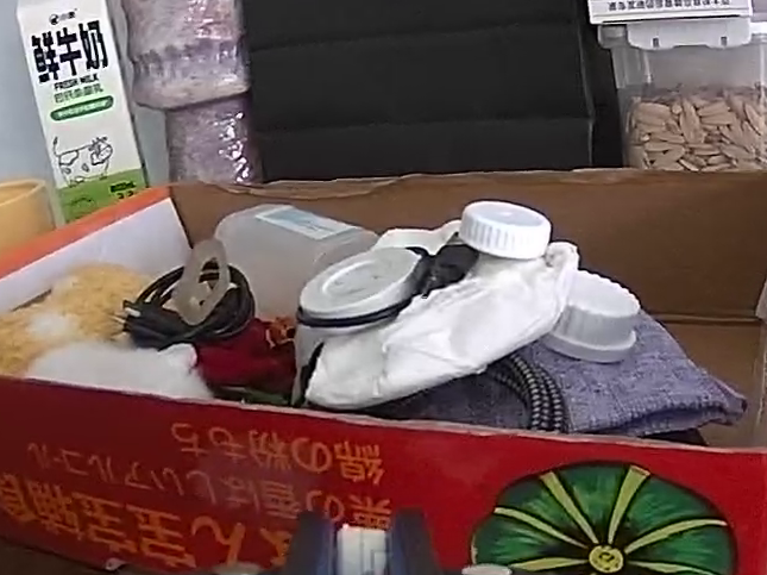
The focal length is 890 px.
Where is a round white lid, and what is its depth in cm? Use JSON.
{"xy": [504, 230], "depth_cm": 27.5}
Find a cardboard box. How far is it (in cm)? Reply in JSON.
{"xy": [94, 476], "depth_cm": 24.4}
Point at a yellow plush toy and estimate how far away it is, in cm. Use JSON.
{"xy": [88, 299], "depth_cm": 34.9}
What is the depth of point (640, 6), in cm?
46.8
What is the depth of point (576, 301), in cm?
27.0
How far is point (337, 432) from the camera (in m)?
0.195
